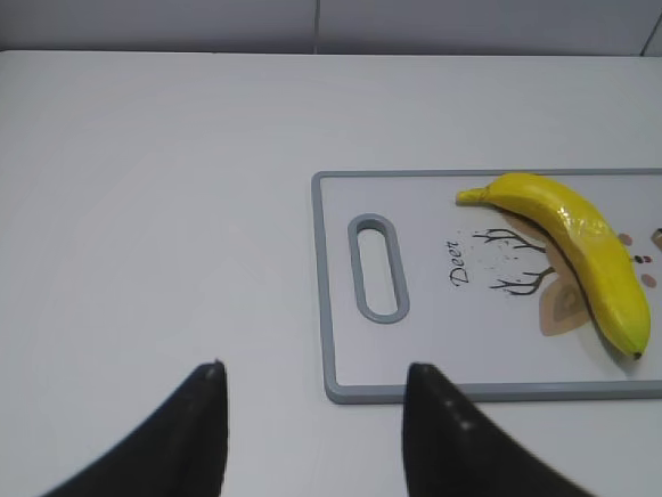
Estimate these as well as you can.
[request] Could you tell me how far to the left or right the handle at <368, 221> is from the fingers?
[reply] right 0.052m
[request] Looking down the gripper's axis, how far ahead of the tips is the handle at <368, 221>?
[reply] around 0.365m
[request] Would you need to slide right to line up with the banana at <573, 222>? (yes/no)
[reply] yes
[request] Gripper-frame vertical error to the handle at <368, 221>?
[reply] down 0.069m
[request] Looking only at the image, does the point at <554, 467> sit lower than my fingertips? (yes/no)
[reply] yes
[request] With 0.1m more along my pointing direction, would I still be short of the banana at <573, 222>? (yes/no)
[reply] yes
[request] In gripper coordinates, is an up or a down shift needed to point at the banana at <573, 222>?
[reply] down
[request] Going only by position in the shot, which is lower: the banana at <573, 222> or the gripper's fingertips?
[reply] the gripper's fingertips
